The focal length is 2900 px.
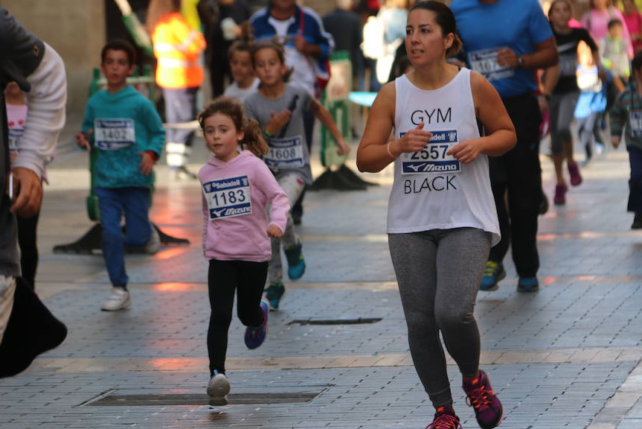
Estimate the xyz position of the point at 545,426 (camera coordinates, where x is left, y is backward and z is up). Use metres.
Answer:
(-0.89, -11.44, -0.84)

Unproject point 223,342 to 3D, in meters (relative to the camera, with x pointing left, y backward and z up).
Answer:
(0.45, -13.29, -0.59)

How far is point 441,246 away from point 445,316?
1.43 ft

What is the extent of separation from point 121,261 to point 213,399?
5703 mm

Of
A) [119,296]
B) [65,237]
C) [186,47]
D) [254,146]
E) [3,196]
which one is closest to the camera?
[3,196]

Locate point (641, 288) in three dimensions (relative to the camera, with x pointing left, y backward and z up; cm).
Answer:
(-202, -1824, -47)

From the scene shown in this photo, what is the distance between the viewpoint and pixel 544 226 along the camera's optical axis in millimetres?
25408

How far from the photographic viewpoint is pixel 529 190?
18.4 meters

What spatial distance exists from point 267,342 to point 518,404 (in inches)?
153

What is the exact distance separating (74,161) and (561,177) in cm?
1337

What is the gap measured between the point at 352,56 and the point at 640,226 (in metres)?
25.6

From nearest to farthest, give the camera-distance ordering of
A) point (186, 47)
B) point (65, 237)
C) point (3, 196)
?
point (3, 196)
point (65, 237)
point (186, 47)

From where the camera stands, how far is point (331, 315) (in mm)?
17485

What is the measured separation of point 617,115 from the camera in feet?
78.3

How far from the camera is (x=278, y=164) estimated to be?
62.2 feet

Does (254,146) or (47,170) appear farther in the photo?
(47,170)

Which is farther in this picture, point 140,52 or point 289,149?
point 140,52

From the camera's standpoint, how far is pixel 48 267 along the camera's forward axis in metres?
22.6

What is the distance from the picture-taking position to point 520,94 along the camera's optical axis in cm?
1816

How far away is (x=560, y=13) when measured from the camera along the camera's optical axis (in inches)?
1096

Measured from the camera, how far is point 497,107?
36.8 ft

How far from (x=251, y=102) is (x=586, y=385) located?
21.8ft

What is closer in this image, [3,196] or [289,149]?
[3,196]
